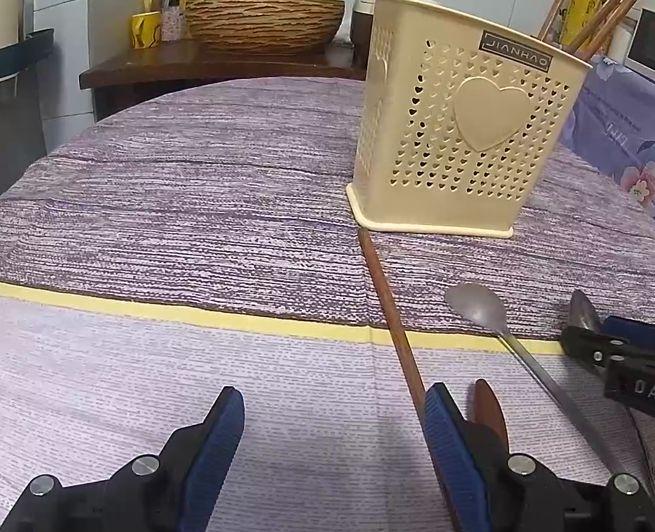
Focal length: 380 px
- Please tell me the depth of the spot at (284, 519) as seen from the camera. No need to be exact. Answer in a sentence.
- The distance from the camera to the spot at (284, 519) is 12 cm.
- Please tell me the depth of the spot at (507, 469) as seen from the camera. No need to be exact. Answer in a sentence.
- The distance from the camera to the spot at (507, 469) is 6 cm.
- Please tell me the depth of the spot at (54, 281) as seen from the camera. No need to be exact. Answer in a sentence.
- The distance from the camera to the spot at (54, 281) is 19 cm.
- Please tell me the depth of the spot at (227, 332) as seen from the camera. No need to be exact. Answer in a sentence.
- The distance from the camera to the spot at (227, 332) is 18 cm.
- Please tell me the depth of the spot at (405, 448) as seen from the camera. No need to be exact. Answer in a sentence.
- The distance from the camera to the spot at (405, 448) is 15 cm.
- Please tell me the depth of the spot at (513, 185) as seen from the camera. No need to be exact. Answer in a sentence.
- The distance from the camera to the spot at (513, 185) is 25 cm.
